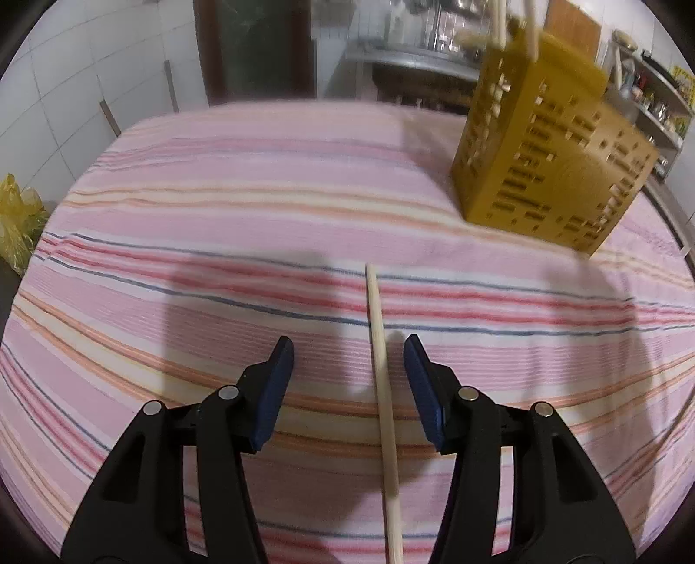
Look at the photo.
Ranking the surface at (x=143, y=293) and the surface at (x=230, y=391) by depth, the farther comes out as the surface at (x=143, y=293).
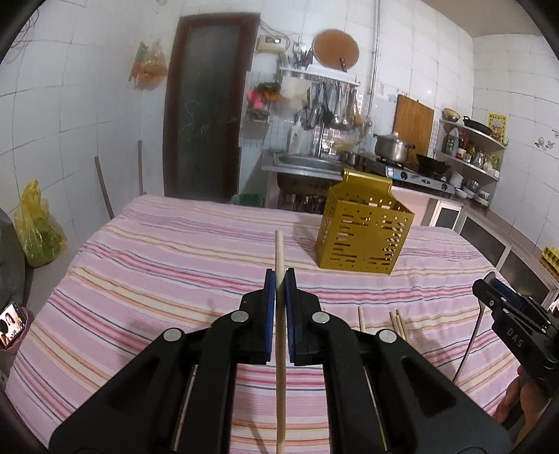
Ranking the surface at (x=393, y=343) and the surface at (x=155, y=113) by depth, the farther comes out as the surface at (x=155, y=113).
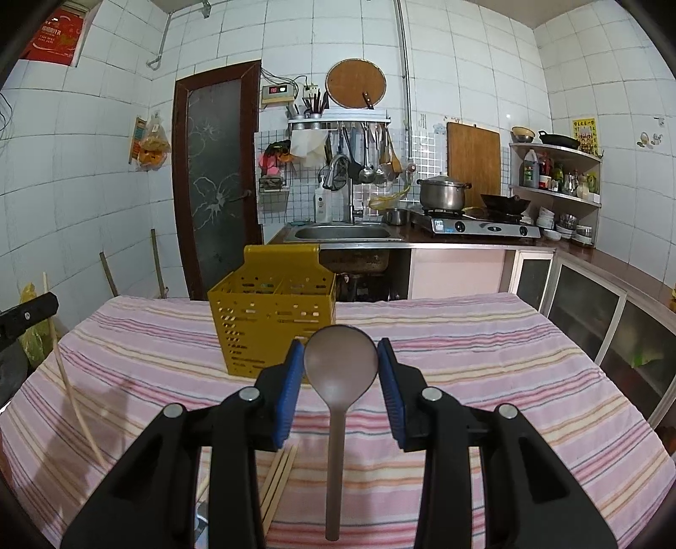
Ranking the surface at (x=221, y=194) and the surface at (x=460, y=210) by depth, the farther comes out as the surface at (x=221, y=194).
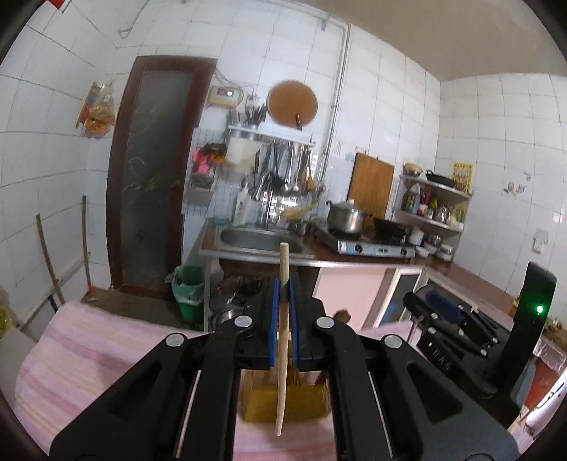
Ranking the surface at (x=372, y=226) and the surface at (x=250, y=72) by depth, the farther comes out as the surface at (x=372, y=226).
